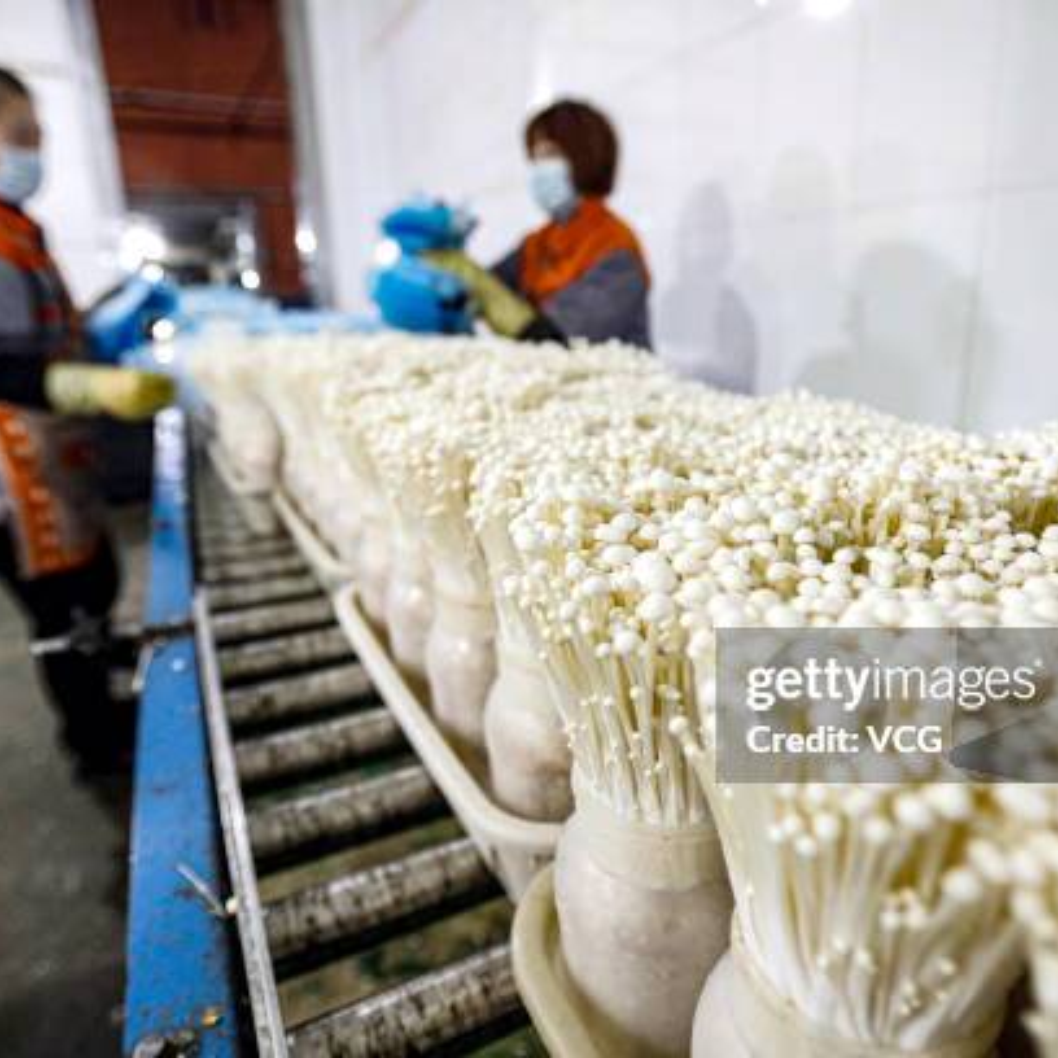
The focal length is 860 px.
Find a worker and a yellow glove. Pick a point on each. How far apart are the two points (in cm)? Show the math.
Worker: at (6, 385), depth ≈ 175.5 cm
Yellow glove: at (107, 390), depth ≈ 180.8 cm
Difference in the image plane ≈ 17.8 cm
Depth difference = 180.8 - 175.5 = 5.3 cm
Straight-line distance = sqrt(difference in the image plane^2 + depth difference^2) = sqrt(17.8^2 + 5.3^2) = 18.6 cm
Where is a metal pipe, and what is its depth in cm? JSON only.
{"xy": [377, 898], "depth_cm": 95.6}
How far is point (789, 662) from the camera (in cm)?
60.5
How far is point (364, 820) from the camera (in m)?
1.07
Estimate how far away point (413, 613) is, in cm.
118.6
